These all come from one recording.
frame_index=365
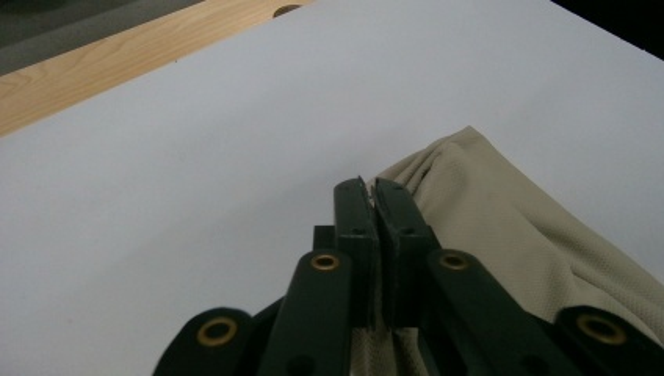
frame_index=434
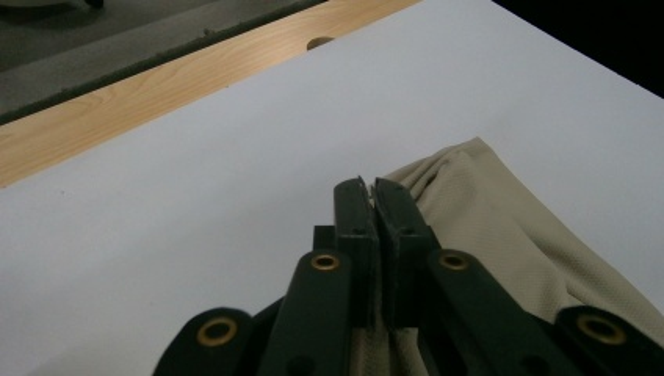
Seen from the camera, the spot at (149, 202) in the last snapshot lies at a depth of 27.1 cm.
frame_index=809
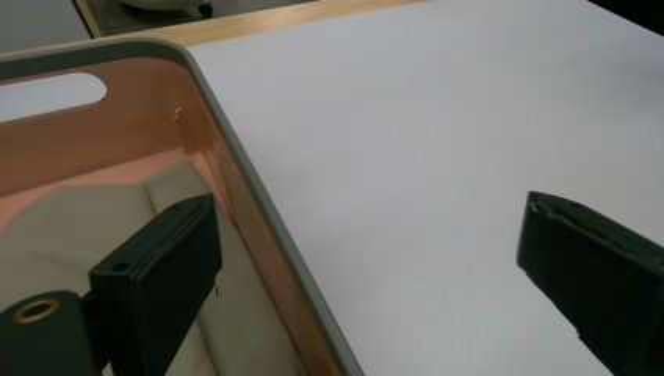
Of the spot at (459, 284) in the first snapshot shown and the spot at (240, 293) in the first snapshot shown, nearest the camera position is the spot at (459, 284) in the first snapshot shown.
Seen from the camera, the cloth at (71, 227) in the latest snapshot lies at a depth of 18.0 cm.
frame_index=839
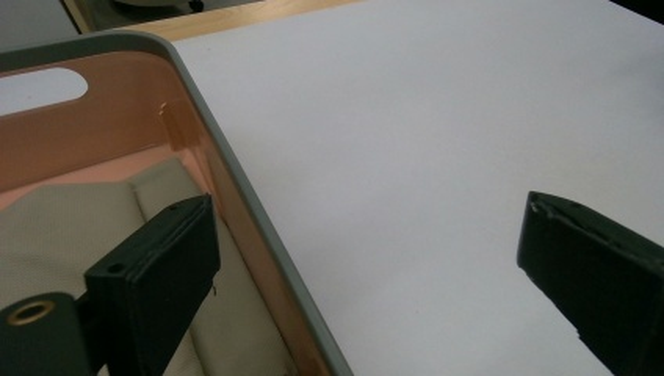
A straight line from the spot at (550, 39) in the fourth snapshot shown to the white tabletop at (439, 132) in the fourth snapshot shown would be 25.0 cm long.
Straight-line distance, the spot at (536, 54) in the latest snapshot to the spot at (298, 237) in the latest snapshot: 36.3 cm.
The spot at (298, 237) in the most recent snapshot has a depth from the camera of 22.7 cm.
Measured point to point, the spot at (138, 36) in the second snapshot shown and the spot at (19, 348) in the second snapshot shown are 141.4 cm apart.
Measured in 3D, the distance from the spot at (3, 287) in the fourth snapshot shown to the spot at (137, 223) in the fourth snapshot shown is 6.1 cm.
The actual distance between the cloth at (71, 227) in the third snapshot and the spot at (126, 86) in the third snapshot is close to 9.9 cm.
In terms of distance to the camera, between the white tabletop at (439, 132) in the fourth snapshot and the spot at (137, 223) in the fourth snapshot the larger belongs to the white tabletop at (439, 132) in the fourth snapshot.
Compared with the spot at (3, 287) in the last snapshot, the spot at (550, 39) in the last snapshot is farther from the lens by 26.5 cm.
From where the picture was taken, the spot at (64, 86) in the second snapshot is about 114.2 cm away.
